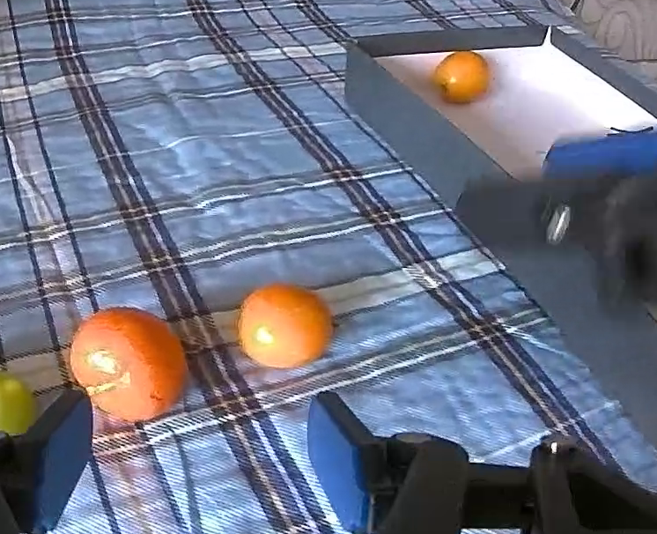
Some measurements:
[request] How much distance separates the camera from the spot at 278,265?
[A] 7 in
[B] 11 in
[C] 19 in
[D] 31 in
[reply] [B]
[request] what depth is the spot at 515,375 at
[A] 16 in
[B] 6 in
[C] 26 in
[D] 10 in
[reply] [D]
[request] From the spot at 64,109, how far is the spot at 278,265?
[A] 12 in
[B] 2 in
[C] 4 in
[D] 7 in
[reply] [D]
